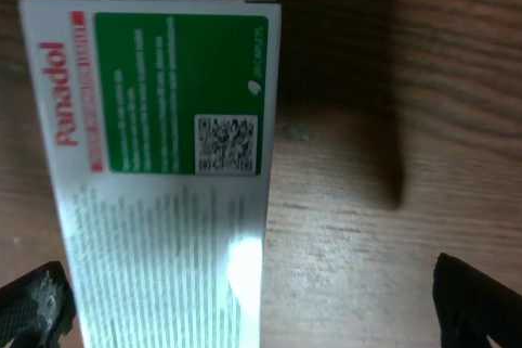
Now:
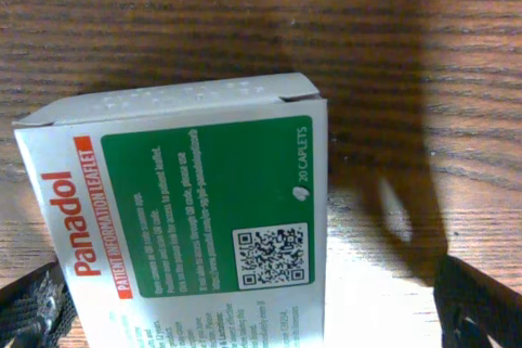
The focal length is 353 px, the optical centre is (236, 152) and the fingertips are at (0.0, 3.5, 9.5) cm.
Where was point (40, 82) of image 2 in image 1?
out of view
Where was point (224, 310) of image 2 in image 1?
[180, 193]
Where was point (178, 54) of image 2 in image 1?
out of view
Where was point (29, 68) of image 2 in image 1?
out of view
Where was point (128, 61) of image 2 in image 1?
out of view
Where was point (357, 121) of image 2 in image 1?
[333, 62]
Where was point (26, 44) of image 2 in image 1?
out of view
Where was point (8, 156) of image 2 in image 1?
[8, 53]
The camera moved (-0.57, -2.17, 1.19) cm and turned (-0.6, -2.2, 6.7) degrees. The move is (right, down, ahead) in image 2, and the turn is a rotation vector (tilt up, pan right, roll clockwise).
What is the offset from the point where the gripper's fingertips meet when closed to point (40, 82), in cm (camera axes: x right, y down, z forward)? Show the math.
Same point in image 1: out of view, so can't triangulate
Estimated depth ~ 7.8 cm
Right of the camera = (x - centre x) * depth / focal length = (40 - 236) * 7.8 / 353 = -4.3 cm
Down from the camera = (y - centre y) * depth / focal length = (82 - 152) * 7.8 / 353 = -1.5 cm
From the fingertips = (right, down, depth) - fingertips = (-4.3, -1.5, 7.8) - (0.0, 3.5, 9.5) = (-4.3, -5.0, -1.7) cm
Would the fingertips close on that exact spot? no
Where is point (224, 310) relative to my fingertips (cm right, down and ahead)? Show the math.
Same point in image 1: (180, 193)
Lens distortion: small
Without the rotation = (180, 193) rotated by (0.6, 2.2, -6.7) degrees = (199, 194)
Disparity in y = 194 - 310 = -116 px
Pixels from centre = 194 - 152 = 42 px
Depth = (focal length * move down - pixels from centre * move ahead) / disparity = (353 * (-2.17) - 42 * 1.19) / (-116) = (-766.01 - 49.98) / (-116) = -815.99 / (-116) = 7.0 cm
Right of the camera = (x - centre x) * depth / focal length = (224 - 236) * 7.0 / 353 = -0.2 cm
Down from the camera = (y - centre y) * depth / focal length = (310 - 152) * 7.0 / 353 = 3.1 cm
From the fingertips = (right, down, depth) - fingertips = (-0.2, 3.1, 7.0) - (0.0, 3.5, 9.5) = (-0.2, -0.4, -2.5) cm
Would the fingertips close on that exact spot? maybe
